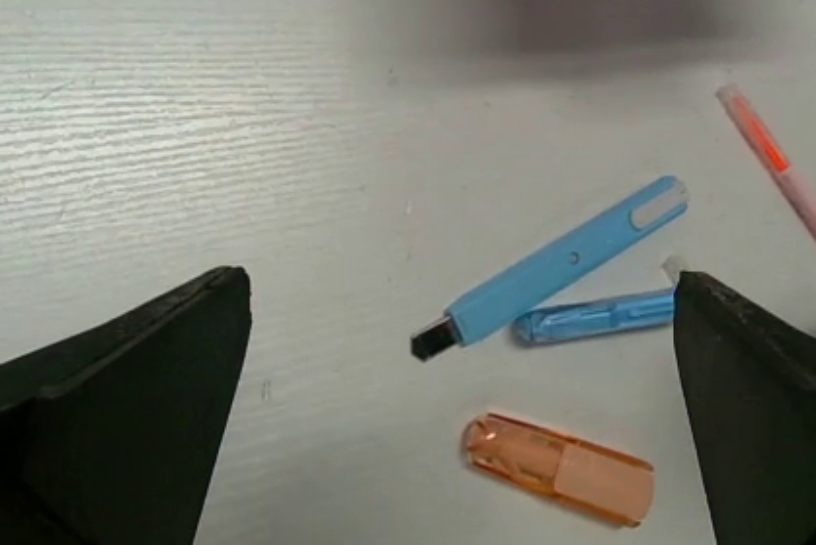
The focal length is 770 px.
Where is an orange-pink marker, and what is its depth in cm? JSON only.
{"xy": [731, 96], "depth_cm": 38.1}
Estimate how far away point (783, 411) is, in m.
0.09
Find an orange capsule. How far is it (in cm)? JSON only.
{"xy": [602, 481], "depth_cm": 30.1}
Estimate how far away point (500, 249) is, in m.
0.31
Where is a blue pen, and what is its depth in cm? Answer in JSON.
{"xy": [524, 286], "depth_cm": 30.4}
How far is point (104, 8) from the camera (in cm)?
25.0
